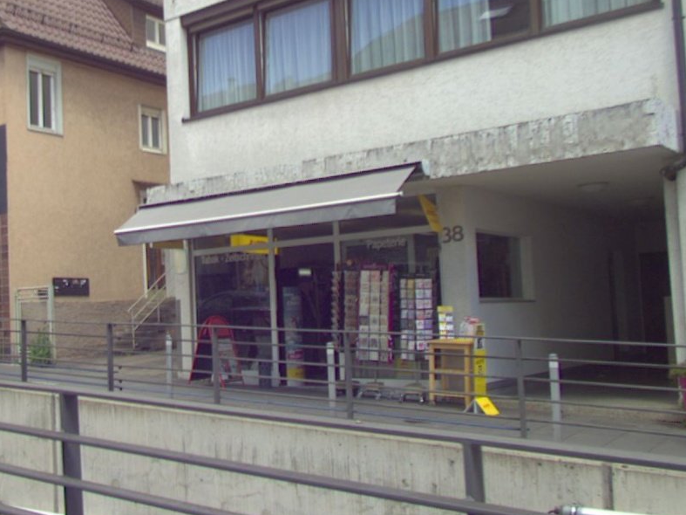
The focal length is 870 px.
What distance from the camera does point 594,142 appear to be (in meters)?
10.6

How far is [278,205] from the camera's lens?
38.9 ft

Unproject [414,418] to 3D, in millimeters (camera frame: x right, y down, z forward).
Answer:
(809, 1889, 10985)

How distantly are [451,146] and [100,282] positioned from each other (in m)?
10.4

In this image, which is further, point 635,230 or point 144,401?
point 635,230

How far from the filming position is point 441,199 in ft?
44.7

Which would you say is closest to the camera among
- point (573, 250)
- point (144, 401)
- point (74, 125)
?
point (144, 401)

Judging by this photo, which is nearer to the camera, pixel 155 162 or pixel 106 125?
pixel 106 125

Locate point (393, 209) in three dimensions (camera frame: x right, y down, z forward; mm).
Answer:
(557, -551, 10839)

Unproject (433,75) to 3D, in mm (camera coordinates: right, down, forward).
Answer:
(1181, -2430, 12615)

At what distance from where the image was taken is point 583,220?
1685 cm

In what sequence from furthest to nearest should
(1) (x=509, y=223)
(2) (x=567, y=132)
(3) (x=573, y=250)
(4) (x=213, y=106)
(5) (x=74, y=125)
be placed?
(5) (x=74, y=125), (3) (x=573, y=250), (4) (x=213, y=106), (1) (x=509, y=223), (2) (x=567, y=132)

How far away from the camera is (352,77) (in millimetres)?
13468

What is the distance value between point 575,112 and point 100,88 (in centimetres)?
1175

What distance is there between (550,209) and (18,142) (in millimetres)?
10269

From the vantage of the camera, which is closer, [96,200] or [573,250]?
[573,250]

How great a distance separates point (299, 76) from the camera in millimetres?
14202

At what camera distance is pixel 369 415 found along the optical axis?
11089mm

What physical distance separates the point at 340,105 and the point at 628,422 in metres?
5.66

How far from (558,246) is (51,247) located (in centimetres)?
989

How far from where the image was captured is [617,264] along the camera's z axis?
1919 cm

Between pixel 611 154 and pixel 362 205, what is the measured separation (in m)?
2.83

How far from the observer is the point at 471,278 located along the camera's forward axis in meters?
12.3
